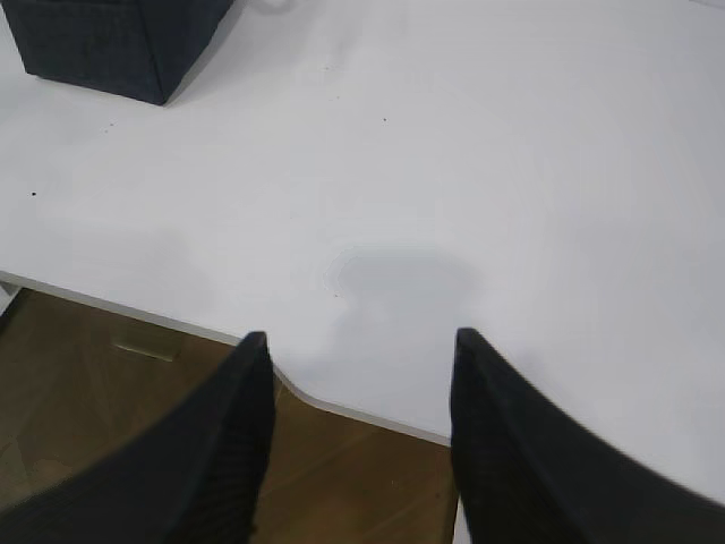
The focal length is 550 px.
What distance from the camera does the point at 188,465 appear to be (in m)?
0.07

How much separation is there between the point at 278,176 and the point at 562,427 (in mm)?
376

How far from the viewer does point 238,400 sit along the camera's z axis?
0.300 ft

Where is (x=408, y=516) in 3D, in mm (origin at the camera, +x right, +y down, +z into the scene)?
(81, 494, 1045)

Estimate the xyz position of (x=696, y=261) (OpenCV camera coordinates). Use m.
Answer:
(0.253, 0.007, 0.429)

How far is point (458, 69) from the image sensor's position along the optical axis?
531 millimetres

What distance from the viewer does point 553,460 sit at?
2.86 inches

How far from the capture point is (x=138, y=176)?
1.381ft

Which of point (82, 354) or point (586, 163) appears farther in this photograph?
point (82, 354)

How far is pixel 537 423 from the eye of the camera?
0.08 m

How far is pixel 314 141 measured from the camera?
1.509 ft

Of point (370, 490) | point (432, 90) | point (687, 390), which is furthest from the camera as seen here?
point (370, 490)

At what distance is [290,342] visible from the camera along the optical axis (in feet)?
1.18

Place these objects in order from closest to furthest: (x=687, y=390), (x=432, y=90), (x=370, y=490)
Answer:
(x=687, y=390) → (x=432, y=90) → (x=370, y=490)

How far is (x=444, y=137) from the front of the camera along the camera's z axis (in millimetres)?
478

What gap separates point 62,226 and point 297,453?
81.0 cm

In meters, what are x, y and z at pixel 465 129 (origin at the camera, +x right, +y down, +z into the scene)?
(0.087, -0.107, 0.486)

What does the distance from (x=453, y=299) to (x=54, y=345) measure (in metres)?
1.05

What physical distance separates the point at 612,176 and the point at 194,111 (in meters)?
0.35

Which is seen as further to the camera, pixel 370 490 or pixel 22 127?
pixel 370 490

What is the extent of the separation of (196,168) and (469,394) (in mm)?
371

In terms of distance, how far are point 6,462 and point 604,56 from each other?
45.70 inches
